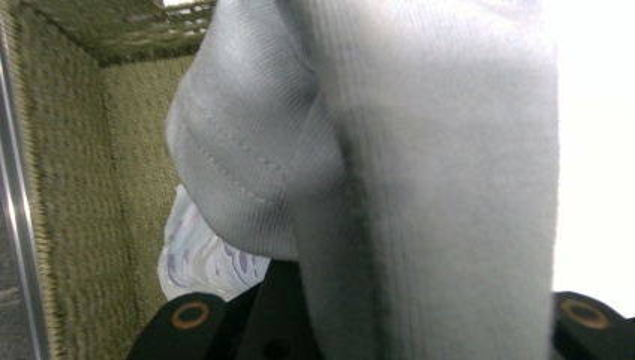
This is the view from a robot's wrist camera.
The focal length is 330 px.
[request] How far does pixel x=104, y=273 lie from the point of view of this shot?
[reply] The camera is separated from pixel x=104, y=273 by 279 millimetres.
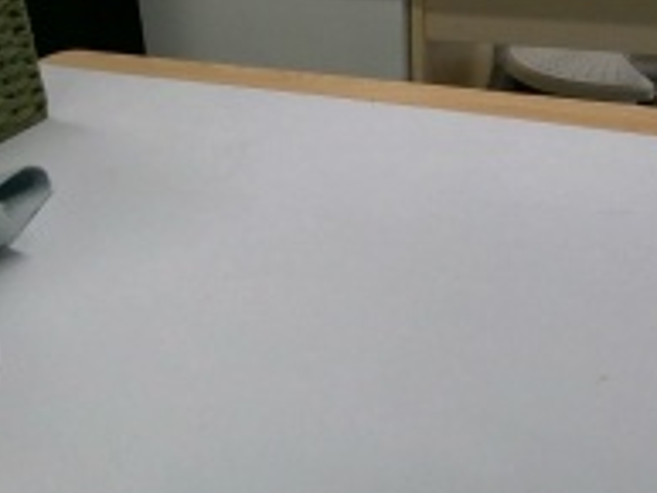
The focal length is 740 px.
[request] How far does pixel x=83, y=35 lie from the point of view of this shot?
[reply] The camera is separated from pixel x=83, y=35 by 1614 millimetres.
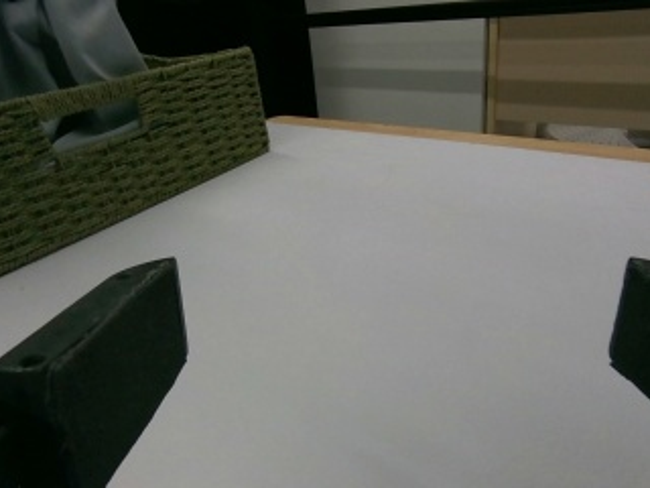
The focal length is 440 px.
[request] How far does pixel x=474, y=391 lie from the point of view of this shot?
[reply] The camera is separated from pixel x=474, y=391 by 197 millimetres.
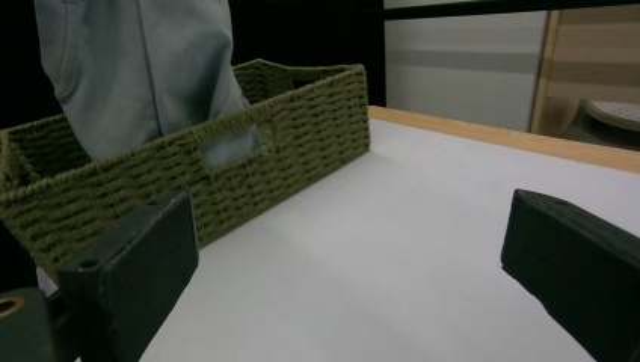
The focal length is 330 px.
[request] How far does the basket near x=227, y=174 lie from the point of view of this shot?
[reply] The camera is separated from the basket near x=227, y=174 by 332 millimetres.
